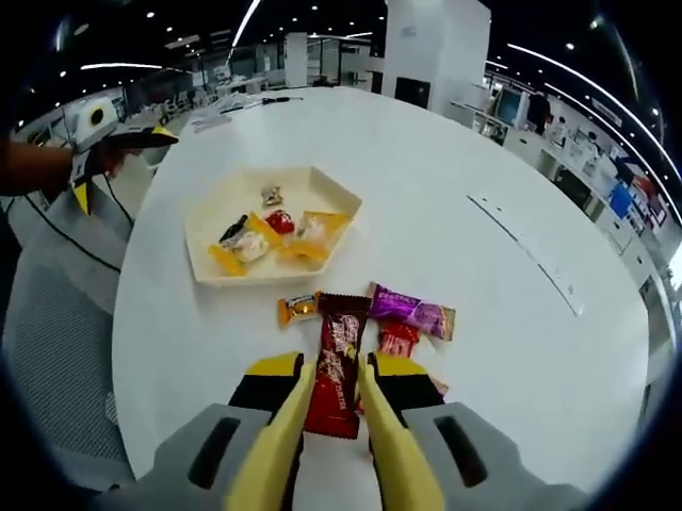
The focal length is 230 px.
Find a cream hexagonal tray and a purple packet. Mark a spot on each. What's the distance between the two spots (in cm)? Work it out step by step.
Cream hexagonal tray: at (229, 197), depth ≈ 28.9 cm
Purple packet: at (410, 309), depth ≈ 18.4 cm
Difference in the image plane ≈ 25.4 cm
Depth difference = 28.9 - 18.4 = 10.5 cm
Distance = √(difference in the image plane² + depth difference²) = √(25.4² + 10.5²) = 27.5 cm
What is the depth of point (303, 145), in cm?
45.8
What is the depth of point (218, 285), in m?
0.212
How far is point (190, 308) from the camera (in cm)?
19.1
